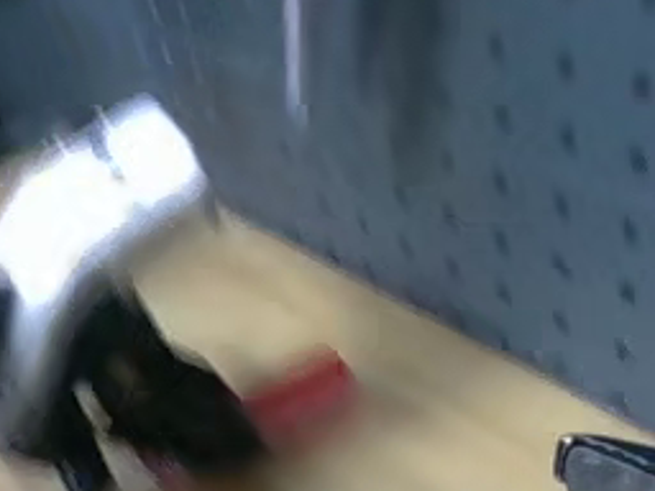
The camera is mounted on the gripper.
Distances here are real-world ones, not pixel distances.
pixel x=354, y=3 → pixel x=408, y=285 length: 0.115 metres
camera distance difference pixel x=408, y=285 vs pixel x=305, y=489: 0.056 metres
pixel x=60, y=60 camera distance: 0.566 metres
